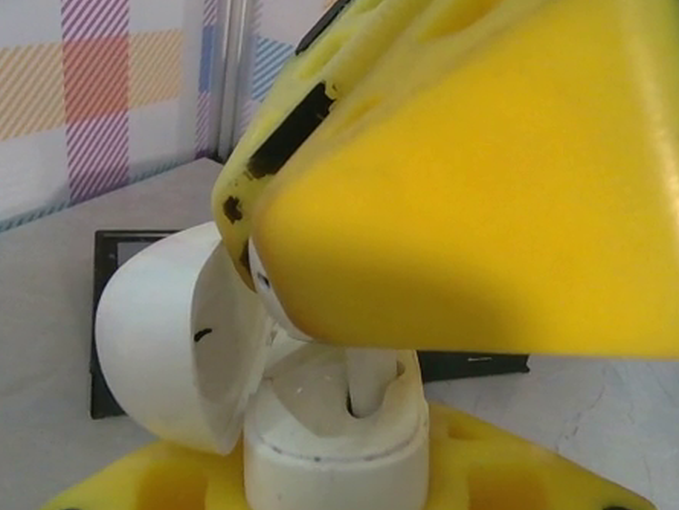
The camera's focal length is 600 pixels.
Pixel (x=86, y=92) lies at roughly 63.0cm from the camera.
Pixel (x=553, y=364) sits 54.9cm from the camera.
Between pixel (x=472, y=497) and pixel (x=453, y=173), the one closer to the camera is pixel (x=453, y=173).
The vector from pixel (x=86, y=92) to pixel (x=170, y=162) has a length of 18.2cm.
